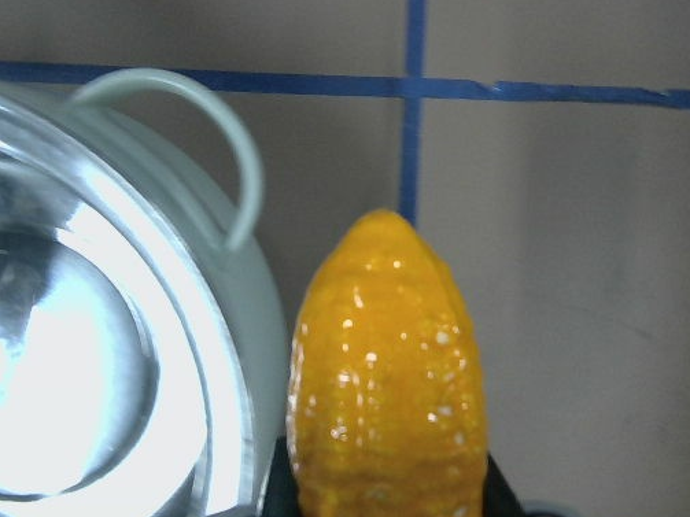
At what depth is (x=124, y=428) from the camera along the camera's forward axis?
0.275 m

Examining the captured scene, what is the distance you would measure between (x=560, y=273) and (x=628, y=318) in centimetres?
4.2

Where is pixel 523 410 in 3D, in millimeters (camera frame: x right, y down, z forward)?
(90, 77, 325)

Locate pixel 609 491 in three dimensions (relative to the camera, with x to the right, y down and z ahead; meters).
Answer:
(0.136, 0.120, 0.330)

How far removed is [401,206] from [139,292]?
0.427 feet

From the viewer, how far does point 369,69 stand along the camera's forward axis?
1.000 feet

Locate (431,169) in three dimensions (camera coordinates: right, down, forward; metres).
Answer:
(0.042, -0.044, 0.311)

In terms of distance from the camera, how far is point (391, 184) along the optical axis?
0.311 metres

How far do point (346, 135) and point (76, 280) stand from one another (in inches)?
5.51

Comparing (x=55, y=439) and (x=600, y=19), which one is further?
(x=600, y=19)

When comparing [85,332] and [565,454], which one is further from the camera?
[565,454]

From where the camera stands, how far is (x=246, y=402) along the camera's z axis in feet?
0.701

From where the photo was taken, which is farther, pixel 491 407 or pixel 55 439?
pixel 491 407

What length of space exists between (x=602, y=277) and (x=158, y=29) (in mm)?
250

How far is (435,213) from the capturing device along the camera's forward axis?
1.028ft

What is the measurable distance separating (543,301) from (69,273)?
0.223 metres

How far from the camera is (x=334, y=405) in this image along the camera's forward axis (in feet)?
0.418

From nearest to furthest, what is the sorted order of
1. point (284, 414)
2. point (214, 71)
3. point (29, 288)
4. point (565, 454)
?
1. point (284, 414)
2. point (29, 288)
3. point (214, 71)
4. point (565, 454)

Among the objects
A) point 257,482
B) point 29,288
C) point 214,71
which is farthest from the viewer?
point 214,71

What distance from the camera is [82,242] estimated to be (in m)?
0.258

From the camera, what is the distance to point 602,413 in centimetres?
32.6

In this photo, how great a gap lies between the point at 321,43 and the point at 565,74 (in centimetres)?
12.0

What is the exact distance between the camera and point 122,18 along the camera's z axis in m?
0.299
